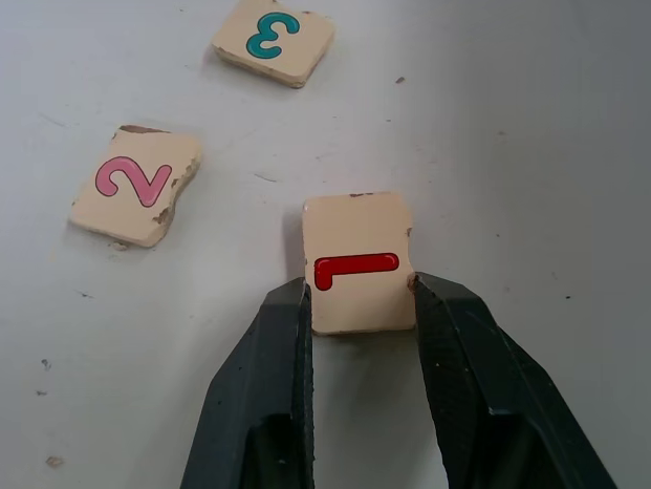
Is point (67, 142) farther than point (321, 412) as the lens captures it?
Yes

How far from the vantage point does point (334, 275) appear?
9.8 centimetres

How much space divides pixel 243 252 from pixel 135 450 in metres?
0.052

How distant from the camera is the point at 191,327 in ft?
0.330

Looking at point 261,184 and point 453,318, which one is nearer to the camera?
point 453,318

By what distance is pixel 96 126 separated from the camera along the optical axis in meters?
0.127

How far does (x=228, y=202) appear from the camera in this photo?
0.116m

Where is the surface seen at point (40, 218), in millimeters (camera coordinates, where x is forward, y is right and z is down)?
(113, -80, -7)

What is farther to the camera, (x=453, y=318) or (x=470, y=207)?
(x=470, y=207)

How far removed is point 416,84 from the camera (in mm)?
133

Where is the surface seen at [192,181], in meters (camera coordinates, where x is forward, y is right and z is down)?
(0.119, -0.039, -0.018)

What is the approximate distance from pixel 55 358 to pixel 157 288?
0.029 metres

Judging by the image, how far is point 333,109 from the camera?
0.129m

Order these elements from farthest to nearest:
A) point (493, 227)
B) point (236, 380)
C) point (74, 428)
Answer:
point (493, 227) > point (74, 428) > point (236, 380)

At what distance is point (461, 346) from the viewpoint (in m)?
0.069

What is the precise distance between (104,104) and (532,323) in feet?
0.463

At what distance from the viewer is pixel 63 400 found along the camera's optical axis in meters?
0.094

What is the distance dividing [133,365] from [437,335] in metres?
0.070

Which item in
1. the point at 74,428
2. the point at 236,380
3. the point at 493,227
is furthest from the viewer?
the point at 493,227

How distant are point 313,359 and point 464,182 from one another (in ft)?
0.214

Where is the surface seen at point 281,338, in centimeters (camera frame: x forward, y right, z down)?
(7.2, -0.8, 1.6)

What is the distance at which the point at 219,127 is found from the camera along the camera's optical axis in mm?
127

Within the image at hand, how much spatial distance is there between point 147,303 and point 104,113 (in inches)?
2.65
